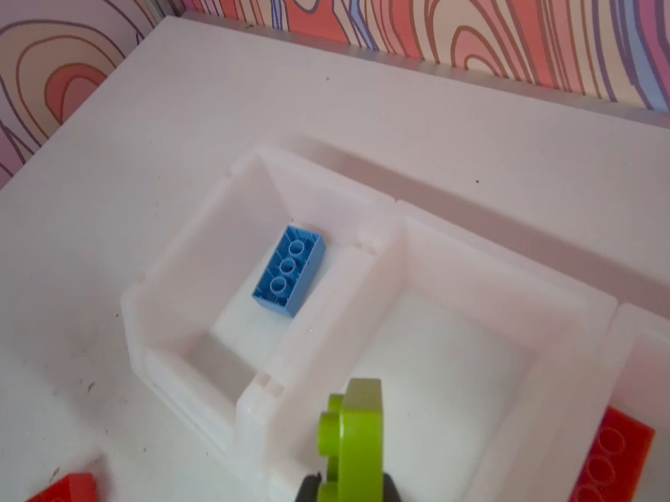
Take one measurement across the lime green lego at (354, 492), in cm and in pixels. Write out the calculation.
True size ≈ 1.5 cm
Edge pixels: (318, 492), (382, 493)
Size in the image = sqrt((382 - 318)^2 + (493 - 492)^2) = 64 px
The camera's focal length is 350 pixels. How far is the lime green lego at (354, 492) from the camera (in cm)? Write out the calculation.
Depth = focal length * true size / size in the image = 350 * 1.5 / 64 = 8.2 cm
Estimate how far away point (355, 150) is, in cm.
33.7
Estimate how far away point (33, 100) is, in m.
0.463
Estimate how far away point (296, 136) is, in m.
0.360
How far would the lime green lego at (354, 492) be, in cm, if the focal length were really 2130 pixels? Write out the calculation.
Depth = focal length * true size / size in the image = 2130 * 1.5 / 64 = 49.9 cm
